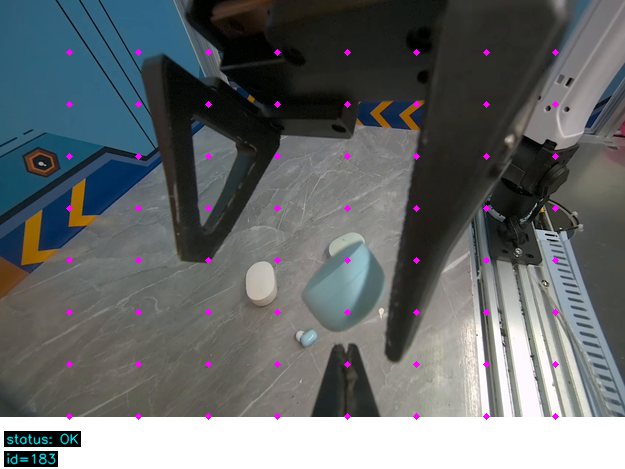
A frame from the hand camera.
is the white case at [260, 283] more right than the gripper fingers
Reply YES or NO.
NO
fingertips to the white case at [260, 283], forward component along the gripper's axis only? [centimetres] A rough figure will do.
21 centimetres
